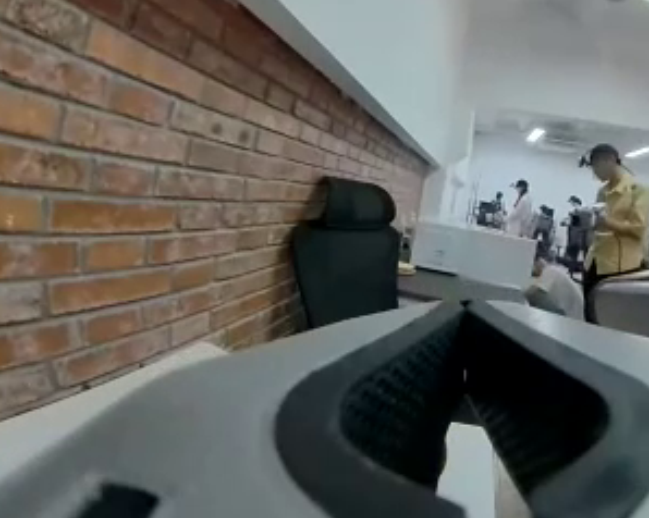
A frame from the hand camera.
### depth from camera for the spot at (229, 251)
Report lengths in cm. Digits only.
81

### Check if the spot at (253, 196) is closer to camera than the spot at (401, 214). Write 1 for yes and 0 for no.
1

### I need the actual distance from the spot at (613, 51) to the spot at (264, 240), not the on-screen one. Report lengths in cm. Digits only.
361

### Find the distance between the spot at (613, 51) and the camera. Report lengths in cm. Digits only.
193

